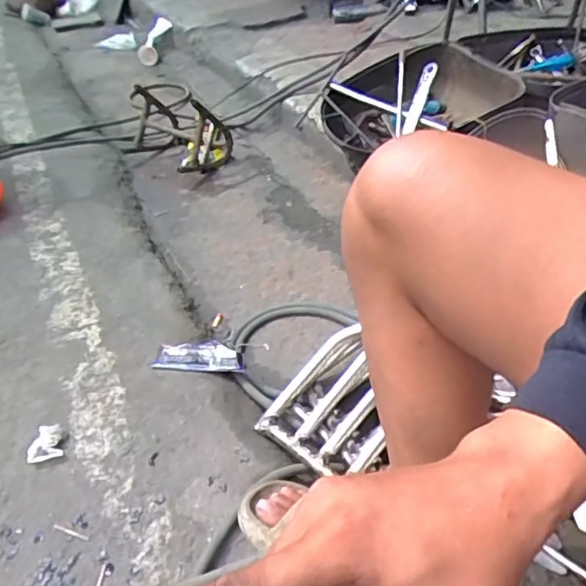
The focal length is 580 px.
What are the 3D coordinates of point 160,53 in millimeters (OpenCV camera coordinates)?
(-586, -1059, 2562)

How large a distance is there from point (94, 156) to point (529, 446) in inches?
65.46

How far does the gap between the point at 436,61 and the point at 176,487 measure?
1.021m

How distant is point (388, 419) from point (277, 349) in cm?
54.3

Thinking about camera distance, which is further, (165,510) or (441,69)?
(441,69)

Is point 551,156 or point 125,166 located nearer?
point 551,156

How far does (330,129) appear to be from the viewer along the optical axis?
1.229m

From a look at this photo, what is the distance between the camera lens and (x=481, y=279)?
1.280ft

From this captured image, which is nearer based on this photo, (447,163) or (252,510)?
(447,163)

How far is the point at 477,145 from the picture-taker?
0.420 metres

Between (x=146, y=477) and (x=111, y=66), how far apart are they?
2107 millimetres

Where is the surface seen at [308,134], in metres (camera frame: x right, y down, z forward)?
(0.043, -0.433, 1.581)

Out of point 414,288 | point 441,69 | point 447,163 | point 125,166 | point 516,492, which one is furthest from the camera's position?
point 125,166

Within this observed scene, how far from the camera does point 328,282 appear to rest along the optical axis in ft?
4.022

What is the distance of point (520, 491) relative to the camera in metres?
0.254

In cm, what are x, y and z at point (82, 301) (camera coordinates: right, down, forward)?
(-41.5, 1.7, 113.7)

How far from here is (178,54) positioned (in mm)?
2491

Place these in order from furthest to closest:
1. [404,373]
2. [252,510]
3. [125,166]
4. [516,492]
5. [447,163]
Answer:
[125,166] > [252,510] > [404,373] > [447,163] > [516,492]

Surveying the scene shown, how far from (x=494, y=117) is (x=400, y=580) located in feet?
3.216

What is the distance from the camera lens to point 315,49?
1.917 meters

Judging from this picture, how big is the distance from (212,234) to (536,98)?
76.2cm

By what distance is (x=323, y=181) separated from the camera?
1520 millimetres

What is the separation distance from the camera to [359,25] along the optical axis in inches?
84.72
